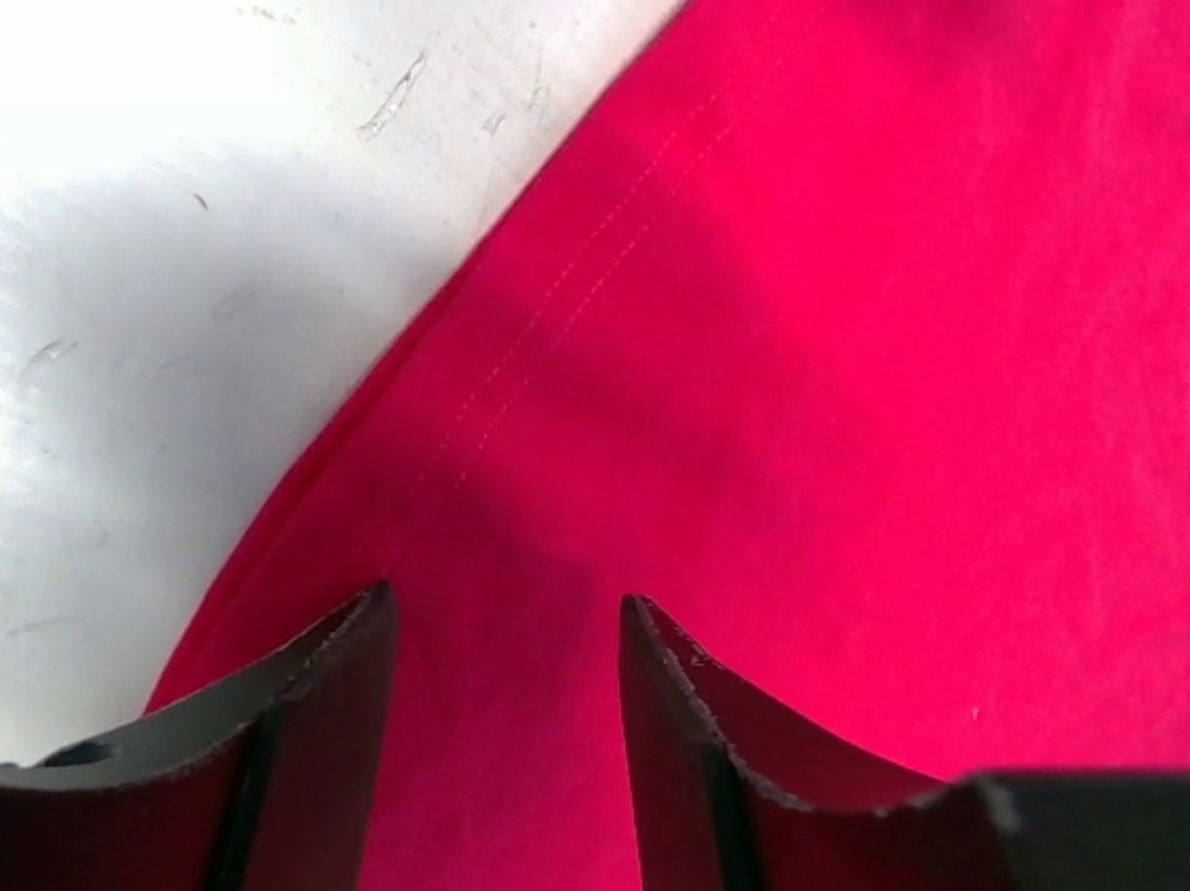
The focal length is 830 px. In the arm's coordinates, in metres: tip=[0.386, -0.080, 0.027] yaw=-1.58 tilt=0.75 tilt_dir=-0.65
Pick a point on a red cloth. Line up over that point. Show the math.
Red cloth: pixel (824, 359)
Where the gripper would land: (472, 581)
Error right in the picture ≈ 0.085 m
Error up in the picture ≈ 0.040 m
Picture right, in the arm's axes = (cos(yaw), sin(yaw)) = (cos(-1.58), sin(-1.58)) = (-0.009, -1.000)
Picture up, in the arm's axes = (-sin(yaw), cos(yaw)) = (1.000, -0.009)
Move = error right × picture right + error up × picture up = 0.085 × (-0.009, -1.000) + 0.040 × (1.000, -0.009) = (0.039, -0.085) m
New position = tip + move = (0.386, -0.080) + (0.039, -0.085) = (0.425, -0.165) m
Length of the move = √(0.039² + (-0.085)²) = 0.094 m
Lined up already (within 0.02 m)? 0.094 ≥ 0.02, so no
